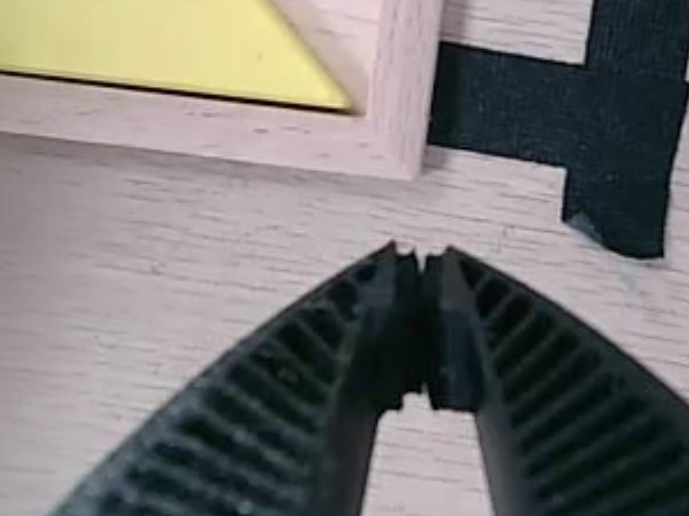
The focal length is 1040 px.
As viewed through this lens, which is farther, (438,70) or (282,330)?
(438,70)

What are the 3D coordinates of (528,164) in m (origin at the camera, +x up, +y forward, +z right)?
(0.017, 0.186, 0.033)

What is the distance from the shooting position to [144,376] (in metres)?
0.203

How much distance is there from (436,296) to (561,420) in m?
0.032

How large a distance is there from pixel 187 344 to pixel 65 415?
2.6cm

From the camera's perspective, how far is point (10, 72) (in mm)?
188

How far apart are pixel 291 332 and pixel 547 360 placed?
0.028 metres

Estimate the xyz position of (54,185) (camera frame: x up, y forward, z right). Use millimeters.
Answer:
(14, 199, -52)

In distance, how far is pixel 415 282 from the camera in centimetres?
13.4

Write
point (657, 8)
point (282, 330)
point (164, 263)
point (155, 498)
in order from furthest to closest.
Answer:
point (164, 263) > point (657, 8) > point (282, 330) > point (155, 498)

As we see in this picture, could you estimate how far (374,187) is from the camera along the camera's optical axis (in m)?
0.191

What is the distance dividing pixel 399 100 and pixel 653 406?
0.091 m

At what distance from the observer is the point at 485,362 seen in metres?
0.112

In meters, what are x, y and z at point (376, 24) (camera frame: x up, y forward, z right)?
(0.041, 0.184, 0.005)

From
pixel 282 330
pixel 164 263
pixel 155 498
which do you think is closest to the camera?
pixel 155 498

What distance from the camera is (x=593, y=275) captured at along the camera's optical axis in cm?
18.8

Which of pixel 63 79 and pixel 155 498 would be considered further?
pixel 63 79

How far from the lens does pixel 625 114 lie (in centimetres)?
18.2

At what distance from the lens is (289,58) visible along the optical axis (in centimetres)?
17.8

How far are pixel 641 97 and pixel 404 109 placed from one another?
43 millimetres

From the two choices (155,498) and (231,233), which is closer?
(155,498)

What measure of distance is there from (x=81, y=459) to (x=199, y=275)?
0.134 ft

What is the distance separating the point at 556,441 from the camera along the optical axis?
0.325 ft
